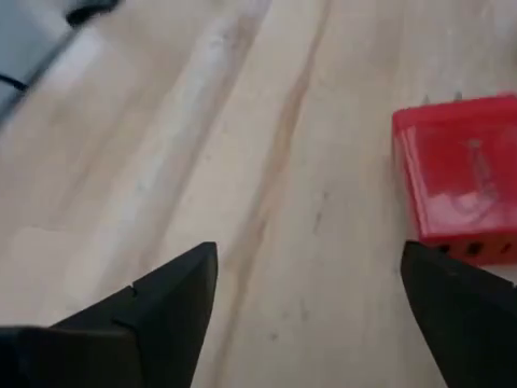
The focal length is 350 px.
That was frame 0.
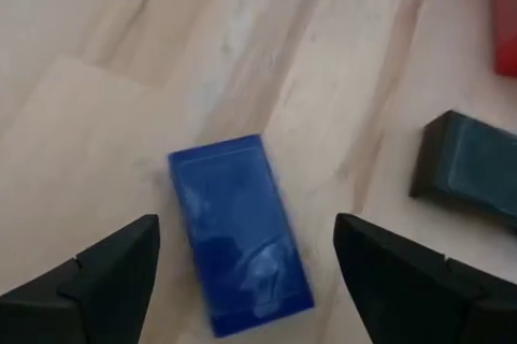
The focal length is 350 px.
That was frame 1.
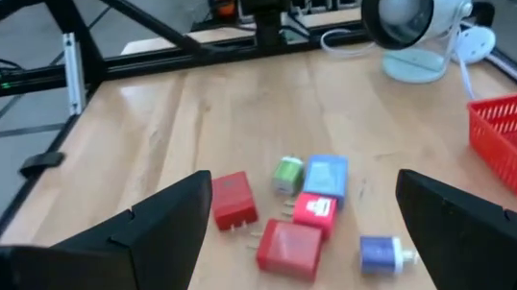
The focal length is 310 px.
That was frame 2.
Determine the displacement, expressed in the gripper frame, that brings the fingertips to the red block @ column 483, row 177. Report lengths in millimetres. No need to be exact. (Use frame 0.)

Right 55 millimeters, up 22 millimeters and forward 9 millimeters

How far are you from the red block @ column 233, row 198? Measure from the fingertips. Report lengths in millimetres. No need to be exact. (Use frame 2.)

~239 millimeters

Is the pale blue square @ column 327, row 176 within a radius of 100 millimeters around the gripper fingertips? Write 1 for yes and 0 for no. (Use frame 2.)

0

